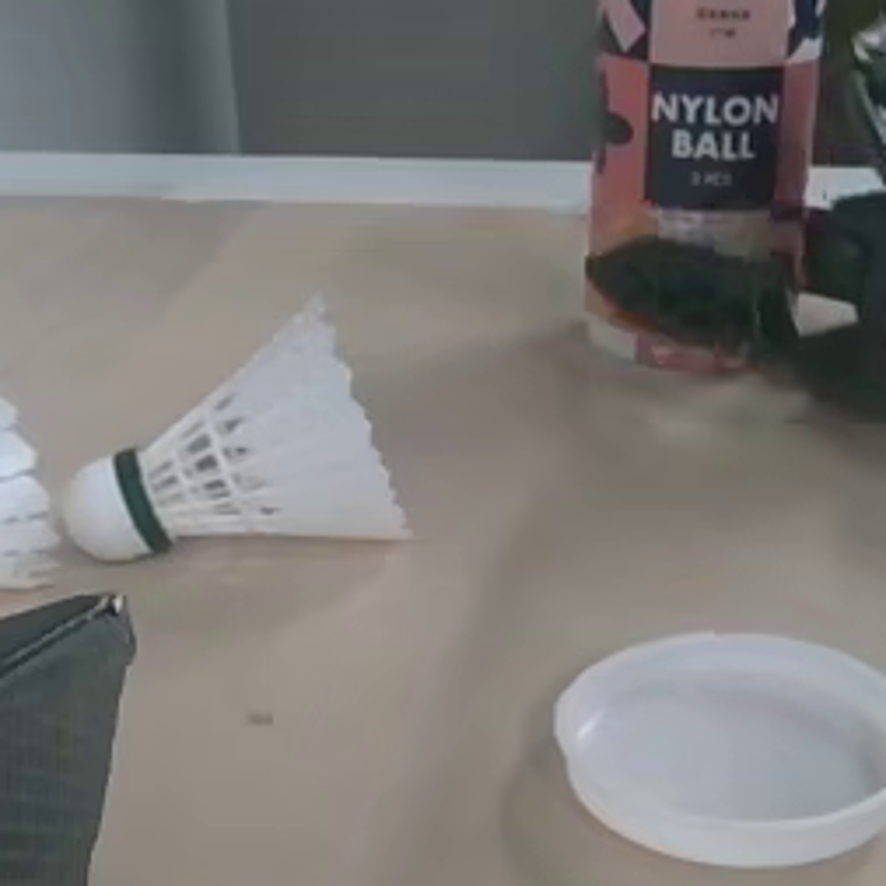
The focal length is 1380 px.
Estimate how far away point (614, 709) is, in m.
0.29
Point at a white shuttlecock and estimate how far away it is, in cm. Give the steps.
Position in the image: (274, 453)
Edges: (72, 534), (365, 417)
Apparent size = √((365 - 72)² + (534 - 417)²) = 315 px
Real size ≈ 7.7 cm
Depth = focal length × real size / apparent size = 1380 × 7.7 / 315 = 33.7 cm
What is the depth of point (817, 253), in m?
0.42
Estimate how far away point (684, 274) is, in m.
0.43
